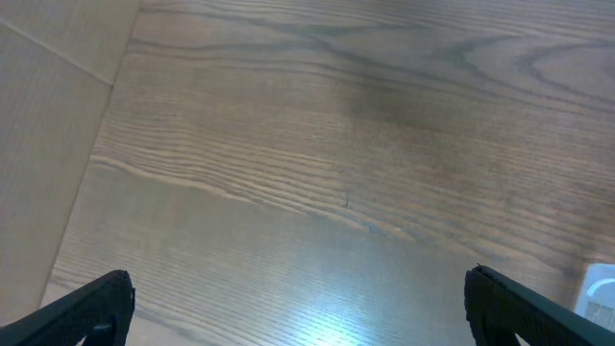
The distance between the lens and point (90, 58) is 18.7 inches.
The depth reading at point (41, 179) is 17.4 inches.
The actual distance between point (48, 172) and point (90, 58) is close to 7.2 inches.
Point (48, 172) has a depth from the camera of 17.7 inches.
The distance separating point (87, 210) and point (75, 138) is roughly 4.5 inches.
